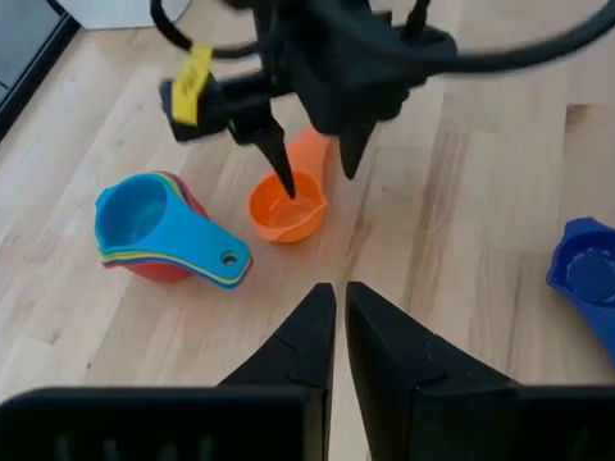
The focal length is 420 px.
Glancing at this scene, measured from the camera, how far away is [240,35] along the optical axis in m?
0.488

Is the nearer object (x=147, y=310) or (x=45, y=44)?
(x=147, y=310)

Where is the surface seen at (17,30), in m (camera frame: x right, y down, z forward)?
(-1.802, -1.245, 2.542)

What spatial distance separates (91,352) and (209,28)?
0.395 meters

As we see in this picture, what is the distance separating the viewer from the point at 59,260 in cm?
40.4

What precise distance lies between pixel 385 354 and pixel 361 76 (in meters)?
0.144

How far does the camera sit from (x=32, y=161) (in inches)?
19.28

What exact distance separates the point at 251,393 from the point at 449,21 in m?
0.452

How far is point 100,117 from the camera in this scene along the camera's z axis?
1.612 ft

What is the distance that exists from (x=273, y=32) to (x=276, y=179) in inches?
5.47

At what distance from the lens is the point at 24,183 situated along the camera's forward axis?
1.560ft

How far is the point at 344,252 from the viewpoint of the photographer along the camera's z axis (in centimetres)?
32.1

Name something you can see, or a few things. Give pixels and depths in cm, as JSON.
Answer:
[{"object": "orange cup", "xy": [285, 211], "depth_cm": 34.7}]

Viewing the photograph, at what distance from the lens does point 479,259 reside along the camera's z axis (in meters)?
0.290

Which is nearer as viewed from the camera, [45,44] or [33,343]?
[33,343]

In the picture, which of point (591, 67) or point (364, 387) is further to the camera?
point (591, 67)

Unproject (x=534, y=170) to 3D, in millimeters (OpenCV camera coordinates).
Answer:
(169, -44, 308)

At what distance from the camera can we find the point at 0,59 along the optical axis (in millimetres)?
2431
